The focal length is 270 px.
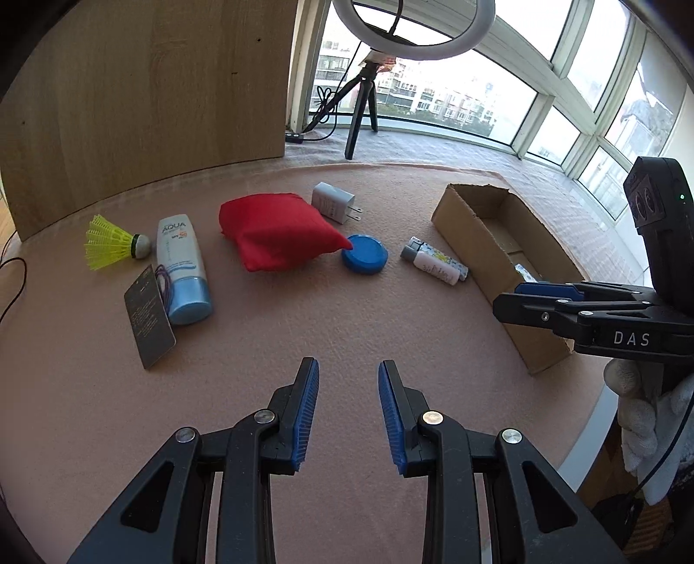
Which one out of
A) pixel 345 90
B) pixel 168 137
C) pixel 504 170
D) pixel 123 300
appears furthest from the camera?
pixel 504 170

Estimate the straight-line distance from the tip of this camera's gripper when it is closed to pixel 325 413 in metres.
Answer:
0.08

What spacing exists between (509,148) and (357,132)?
0.80m

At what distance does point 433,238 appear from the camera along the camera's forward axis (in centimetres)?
33.9

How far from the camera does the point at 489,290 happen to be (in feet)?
0.94

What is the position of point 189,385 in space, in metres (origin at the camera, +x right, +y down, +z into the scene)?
(-0.127, 0.072, 0.177)

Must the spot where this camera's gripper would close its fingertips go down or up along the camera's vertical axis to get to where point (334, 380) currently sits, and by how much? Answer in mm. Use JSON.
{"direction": "down", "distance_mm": 34}

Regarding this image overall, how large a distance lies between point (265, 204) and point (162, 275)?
12.2 cm

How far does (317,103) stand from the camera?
41.9cm

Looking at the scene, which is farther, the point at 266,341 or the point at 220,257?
the point at 220,257

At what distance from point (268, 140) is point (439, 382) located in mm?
412

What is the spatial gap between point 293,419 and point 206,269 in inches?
8.60

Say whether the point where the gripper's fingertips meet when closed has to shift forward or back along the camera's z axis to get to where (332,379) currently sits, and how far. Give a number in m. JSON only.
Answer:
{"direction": "forward", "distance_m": 0.078}

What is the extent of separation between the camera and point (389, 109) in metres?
0.55

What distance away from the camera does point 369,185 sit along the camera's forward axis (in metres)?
0.38

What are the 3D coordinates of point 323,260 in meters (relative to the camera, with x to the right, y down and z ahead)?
(-0.027, -0.037, 0.277)

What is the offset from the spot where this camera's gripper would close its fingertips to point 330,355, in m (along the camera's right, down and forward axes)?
(-0.015, 0.016, 0.090)

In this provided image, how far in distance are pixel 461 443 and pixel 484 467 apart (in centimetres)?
1.5

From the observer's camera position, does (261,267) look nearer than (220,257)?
Yes

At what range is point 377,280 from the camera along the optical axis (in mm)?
278

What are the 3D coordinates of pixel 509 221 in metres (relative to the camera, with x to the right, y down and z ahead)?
(0.275, -0.127, 0.387)

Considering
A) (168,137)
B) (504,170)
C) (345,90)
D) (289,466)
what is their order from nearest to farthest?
(289,466) < (168,137) < (345,90) < (504,170)

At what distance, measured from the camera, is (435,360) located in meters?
0.24

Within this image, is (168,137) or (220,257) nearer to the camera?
(220,257)

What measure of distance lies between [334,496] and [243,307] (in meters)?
0.17

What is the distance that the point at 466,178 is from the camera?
0.49m

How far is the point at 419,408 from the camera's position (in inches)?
3.32
